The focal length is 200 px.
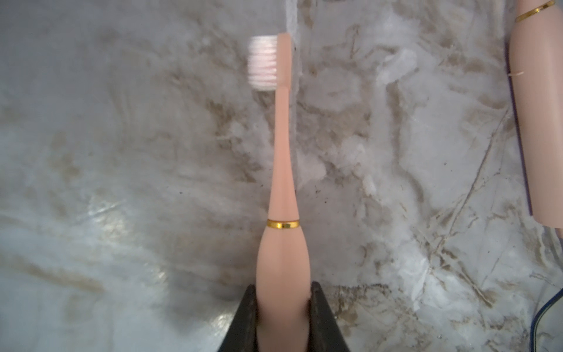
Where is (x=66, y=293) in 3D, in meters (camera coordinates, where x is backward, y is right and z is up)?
(-0.077, -0.083, -0.040)

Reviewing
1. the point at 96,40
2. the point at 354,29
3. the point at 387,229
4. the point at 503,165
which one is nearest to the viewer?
the point at 96,40

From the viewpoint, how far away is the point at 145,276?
84 millimetres

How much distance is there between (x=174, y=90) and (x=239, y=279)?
8.4 centimetres

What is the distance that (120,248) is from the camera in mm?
81

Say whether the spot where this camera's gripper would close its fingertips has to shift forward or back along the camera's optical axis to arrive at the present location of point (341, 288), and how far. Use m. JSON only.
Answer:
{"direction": "forward", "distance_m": 0.018}

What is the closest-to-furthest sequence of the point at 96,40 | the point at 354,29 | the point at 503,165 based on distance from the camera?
the point at 96,40, the point at 354,29, the point at 503,165

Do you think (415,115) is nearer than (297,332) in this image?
No

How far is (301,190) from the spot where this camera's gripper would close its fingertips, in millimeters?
48

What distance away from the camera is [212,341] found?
96 mm

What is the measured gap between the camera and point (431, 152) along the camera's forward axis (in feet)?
0.393

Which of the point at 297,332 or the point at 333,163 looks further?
the point at 333,163

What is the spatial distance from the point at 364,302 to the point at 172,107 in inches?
5.53

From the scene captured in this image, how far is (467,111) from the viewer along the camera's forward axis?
0.408 ft

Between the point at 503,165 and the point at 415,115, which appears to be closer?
the point at 415,115

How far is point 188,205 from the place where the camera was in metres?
0.086

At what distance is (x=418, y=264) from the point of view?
12.7 centimetres

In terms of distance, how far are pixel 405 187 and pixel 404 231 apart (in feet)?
0.084

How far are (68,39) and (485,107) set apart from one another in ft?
0.710

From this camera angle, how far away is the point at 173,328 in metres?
0.090

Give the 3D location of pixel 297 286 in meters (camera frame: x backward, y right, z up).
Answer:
(-0.075, 0.007, -0.037)

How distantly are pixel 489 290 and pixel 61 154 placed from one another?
0.882 ft

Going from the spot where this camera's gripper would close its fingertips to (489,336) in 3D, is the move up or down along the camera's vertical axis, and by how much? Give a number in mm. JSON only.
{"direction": "down", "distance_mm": 65}

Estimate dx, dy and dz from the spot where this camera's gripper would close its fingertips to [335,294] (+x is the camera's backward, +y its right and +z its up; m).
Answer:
(-0.017, 0.033, -0.008)

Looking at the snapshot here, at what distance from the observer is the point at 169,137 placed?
0.265 ft

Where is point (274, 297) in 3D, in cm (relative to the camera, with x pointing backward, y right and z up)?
(-7.4, -0.1, -4.0)

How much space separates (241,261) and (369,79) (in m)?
0.108
